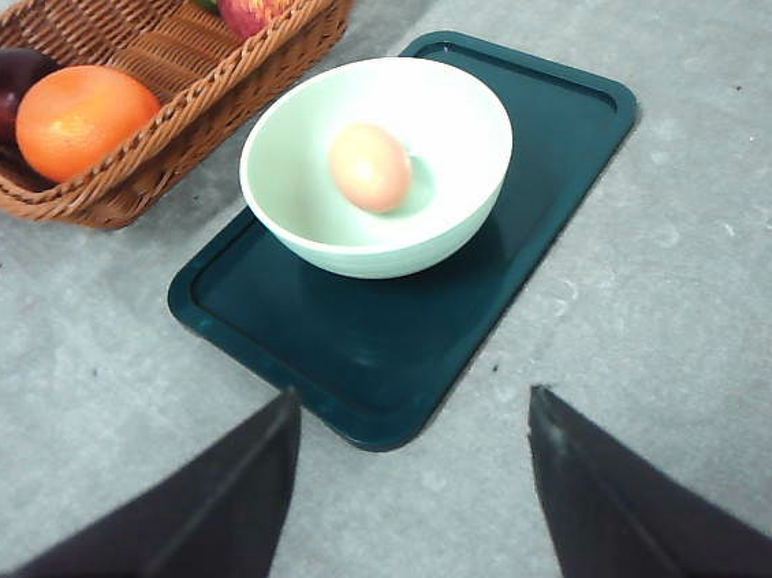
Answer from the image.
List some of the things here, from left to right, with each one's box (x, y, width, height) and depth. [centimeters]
1. orange fruit: [15, 66, 145, 116]; 33.2 cm
2. dark green tray: [169, 31, 468, 420]; 30.0 cm
3. light green bowl: [240, 57, 272, 222]; 33.9 cm
4. brown egg: [329, 123, 84, 90]; 32.7 cm

